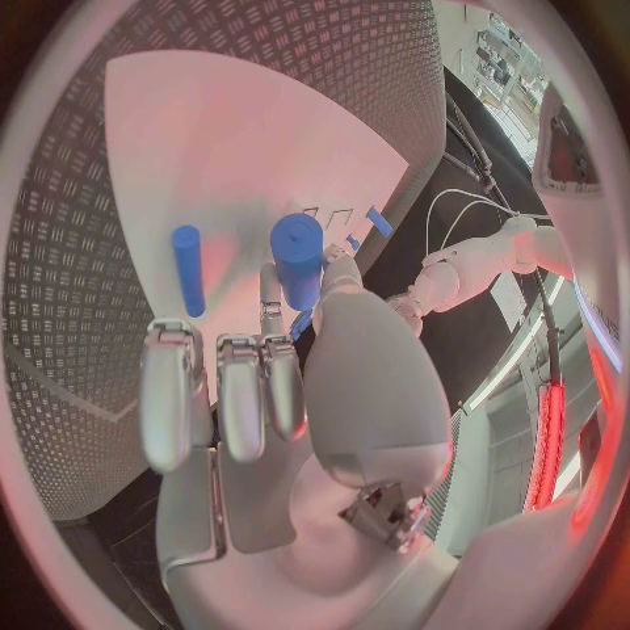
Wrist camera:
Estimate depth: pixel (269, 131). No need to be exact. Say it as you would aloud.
Seventy-six millimetres.
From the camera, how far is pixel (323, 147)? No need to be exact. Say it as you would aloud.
One hundred eleven millimetres.
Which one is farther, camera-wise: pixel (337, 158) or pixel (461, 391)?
Pixel (461, 391).
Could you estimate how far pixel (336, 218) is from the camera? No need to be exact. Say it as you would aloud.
One hundred ninety-seven millimetres.
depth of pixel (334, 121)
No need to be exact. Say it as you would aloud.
Ninety-nine millimetres.
